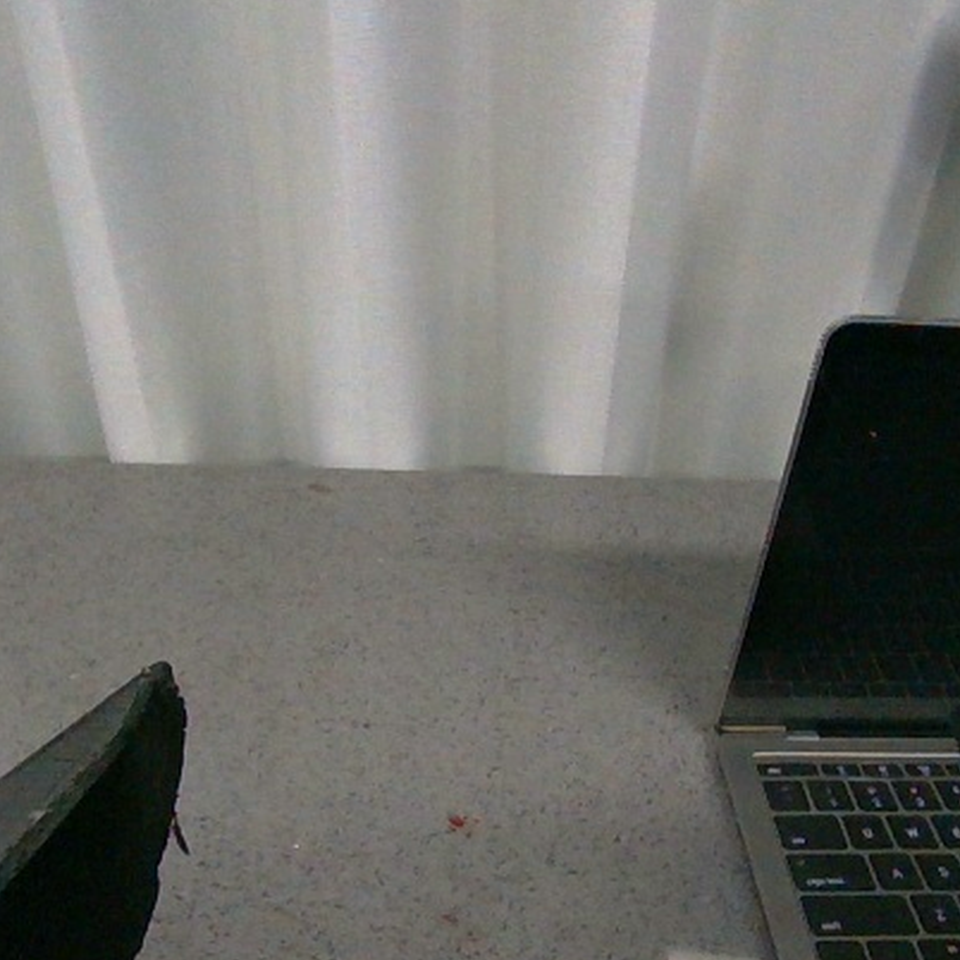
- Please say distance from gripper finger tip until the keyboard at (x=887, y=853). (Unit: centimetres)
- 34.0cm
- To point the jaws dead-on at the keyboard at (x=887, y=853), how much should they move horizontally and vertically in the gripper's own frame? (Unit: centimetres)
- right: 15.2cm and down: 24.4cm
